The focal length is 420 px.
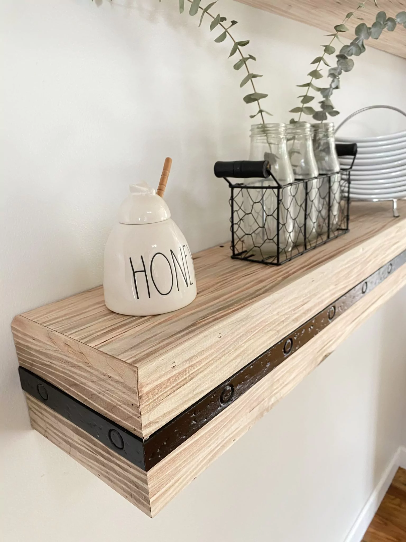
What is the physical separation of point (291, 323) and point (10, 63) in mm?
468

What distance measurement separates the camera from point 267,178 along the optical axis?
24.8 inches

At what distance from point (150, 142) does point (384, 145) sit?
1.75 ft

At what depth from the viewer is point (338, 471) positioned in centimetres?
141

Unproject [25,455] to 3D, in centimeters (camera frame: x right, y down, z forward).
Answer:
(-23, 24, 55)

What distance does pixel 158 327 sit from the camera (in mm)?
450

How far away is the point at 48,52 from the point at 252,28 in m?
0.45

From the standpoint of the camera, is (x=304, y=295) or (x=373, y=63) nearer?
(x=304, y=295)

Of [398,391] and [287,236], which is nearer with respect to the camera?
[287,236]

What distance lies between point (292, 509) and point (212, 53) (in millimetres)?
1155

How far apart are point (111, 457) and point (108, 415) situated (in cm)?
6

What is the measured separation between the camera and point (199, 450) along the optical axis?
469 mm

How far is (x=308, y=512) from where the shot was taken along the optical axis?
49.0 inches

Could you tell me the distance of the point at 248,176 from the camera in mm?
592

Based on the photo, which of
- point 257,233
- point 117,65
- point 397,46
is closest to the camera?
point 117,65

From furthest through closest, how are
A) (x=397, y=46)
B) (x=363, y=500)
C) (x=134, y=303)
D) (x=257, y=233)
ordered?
(x=363, y=500) → (x=397, y=46) → (x=257, y=233) → (x=134, y=303)

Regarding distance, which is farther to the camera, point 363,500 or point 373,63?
point 363,500

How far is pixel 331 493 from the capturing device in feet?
4.56

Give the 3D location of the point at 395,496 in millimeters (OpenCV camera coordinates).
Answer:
(858, 1007, 1854)

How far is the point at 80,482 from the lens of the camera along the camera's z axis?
2.01 ft

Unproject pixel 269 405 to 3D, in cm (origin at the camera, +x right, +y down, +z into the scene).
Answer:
(9, 19, 59)

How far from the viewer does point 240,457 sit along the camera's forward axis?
2.97 ft

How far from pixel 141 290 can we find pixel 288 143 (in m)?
0.43
